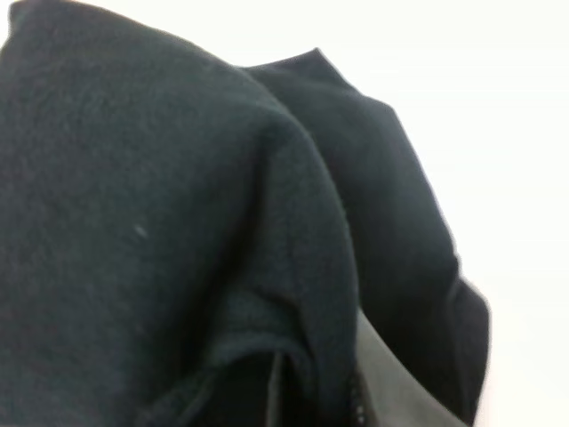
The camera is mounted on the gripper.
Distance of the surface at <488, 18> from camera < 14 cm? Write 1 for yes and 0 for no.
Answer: 0
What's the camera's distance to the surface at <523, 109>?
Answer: 33.5 cm or so.
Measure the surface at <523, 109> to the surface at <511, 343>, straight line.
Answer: Close to 14.1 cm.
